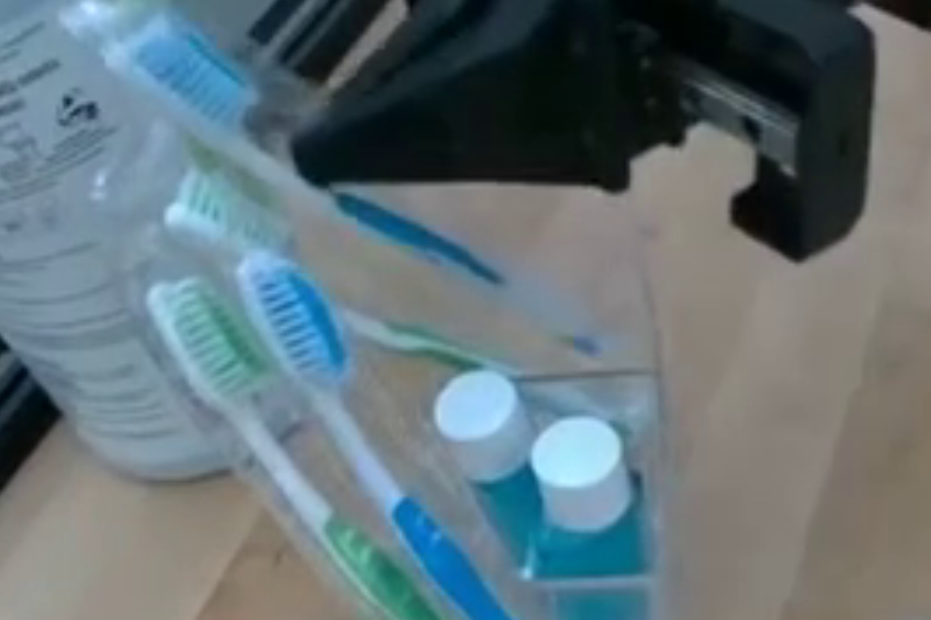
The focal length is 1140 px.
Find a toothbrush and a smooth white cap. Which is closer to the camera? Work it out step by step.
Toothbrush: pixel (218, 355), depth ≈ 24.6 cm
Smooth white cap: pixel (481, 422), depth ≈ 28.4 cm
Comparison: 24.6 < 28.4
Answer: toothbrush
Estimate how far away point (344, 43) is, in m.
0.579
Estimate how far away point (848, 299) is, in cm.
41.9
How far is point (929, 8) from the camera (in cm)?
34.8
